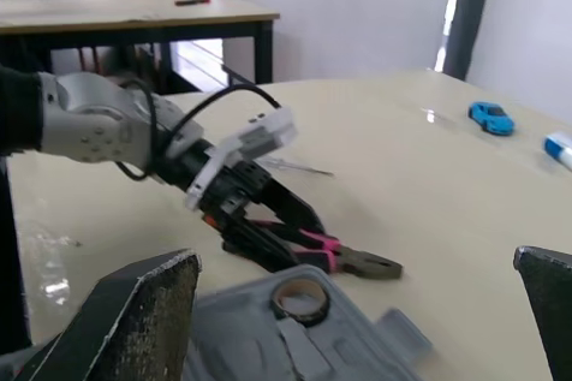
Operator: What's the actual width across the dark tape roll at pixel (x=290, y=290)?
Robot: Roughly 0.04 m.
